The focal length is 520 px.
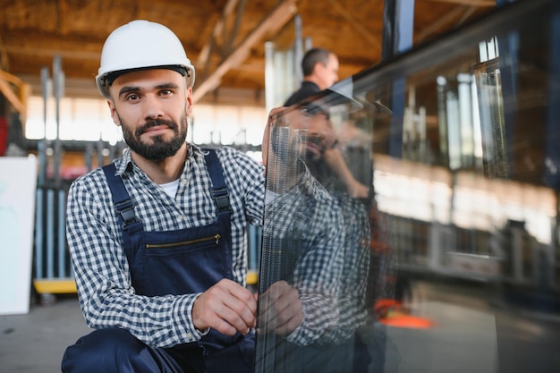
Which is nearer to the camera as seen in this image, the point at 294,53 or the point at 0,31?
the point at 294,53

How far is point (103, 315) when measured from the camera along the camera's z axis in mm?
1142

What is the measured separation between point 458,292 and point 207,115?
12287mm

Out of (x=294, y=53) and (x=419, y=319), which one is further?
(x=294, y=53)

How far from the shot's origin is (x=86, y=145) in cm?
424

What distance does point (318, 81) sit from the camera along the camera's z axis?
335cm

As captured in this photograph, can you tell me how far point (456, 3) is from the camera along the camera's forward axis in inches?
303

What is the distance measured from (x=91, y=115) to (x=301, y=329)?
1204 cm

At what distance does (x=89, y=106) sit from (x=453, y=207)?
12.5 metres

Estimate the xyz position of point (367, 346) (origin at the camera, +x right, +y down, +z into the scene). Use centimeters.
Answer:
(17, 32, 103)

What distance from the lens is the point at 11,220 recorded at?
3264 mm

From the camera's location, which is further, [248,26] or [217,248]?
[248,26]

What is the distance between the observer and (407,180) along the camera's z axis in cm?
82

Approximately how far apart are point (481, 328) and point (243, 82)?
1230 cm

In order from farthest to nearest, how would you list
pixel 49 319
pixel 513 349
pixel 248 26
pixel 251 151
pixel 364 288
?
pixel 248 26, pixel 251 151, pixel 49 319, pixel 364 288, pixel 513 349

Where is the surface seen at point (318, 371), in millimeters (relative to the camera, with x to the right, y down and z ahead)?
(78, 369, 1037)

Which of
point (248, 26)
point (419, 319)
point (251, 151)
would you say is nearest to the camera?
point (419, 319)

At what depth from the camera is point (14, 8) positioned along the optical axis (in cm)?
762

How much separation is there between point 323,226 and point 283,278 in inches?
5.8

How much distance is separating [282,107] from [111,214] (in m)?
0.51

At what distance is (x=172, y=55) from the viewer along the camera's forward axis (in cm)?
140

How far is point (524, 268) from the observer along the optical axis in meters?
0.58

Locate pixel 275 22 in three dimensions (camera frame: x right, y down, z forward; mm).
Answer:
(-54, -1810, 5750)
